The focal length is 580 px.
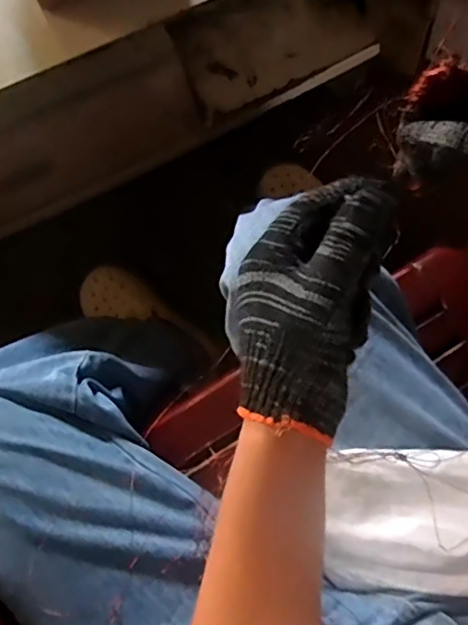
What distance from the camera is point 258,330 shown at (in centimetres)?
28.6

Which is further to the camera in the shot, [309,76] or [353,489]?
[309,76]

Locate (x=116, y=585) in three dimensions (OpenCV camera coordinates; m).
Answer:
(-0.085, 0.201, 0.450)

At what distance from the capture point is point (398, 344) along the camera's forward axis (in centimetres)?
46.6

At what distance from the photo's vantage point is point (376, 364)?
0.45 m

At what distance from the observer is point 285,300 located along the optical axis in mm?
283

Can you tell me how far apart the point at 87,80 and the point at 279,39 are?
0.35 m

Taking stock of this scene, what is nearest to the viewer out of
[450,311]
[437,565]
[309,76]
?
[437,565]

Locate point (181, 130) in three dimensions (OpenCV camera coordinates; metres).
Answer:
(-0.079, -0.284, 0.890)

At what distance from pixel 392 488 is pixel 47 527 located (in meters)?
0.26

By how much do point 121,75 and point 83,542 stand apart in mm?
584

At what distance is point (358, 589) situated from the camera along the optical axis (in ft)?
1.56

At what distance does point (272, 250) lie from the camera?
30.4 centimetres

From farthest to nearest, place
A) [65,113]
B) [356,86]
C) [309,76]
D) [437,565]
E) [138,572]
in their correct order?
[356,86], [309,76], [65,113], [138,572], [437,565]

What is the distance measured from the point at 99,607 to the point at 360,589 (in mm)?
203

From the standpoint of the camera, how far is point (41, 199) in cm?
90.0

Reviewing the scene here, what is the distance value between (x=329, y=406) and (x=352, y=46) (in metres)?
0.81

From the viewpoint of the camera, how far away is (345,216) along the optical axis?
28.4 centimetres

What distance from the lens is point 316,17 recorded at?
0.92m

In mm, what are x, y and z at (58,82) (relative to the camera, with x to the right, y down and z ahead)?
(-224, -297, 746)

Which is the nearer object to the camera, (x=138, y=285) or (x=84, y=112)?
(x=84, y=112)

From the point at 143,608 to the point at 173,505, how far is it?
0.08 meters

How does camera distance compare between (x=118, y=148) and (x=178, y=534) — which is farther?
(x=118, y=148)
